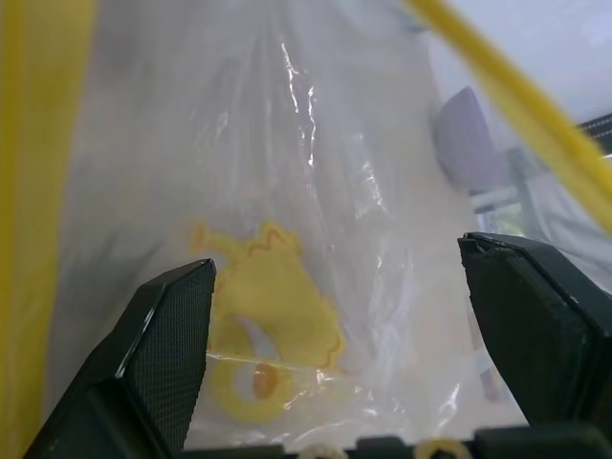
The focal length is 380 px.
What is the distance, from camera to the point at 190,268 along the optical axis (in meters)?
0.090

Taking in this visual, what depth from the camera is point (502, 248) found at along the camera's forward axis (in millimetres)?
78

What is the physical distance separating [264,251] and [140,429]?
0.082m

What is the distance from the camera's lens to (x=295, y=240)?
15.3 centimetres

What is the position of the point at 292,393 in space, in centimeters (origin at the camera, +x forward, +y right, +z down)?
(13.1, -0.3, 5.7)

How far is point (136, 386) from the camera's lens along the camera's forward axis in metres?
0.062

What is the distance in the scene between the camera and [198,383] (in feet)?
0.281

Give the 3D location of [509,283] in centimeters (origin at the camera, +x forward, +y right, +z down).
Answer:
(7.5, 4.1, 1.1)

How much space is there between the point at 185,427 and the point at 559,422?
6.9cm

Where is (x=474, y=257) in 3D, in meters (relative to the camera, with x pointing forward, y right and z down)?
(0.090, 0.041, 0.007)

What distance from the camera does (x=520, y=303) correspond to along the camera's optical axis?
7.2 cm

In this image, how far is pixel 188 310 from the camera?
0.274 ft

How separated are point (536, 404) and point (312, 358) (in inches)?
3.33

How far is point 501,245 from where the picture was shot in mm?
79

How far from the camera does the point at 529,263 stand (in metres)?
0.072

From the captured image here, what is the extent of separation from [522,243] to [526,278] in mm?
12

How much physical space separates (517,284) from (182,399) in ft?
0.229
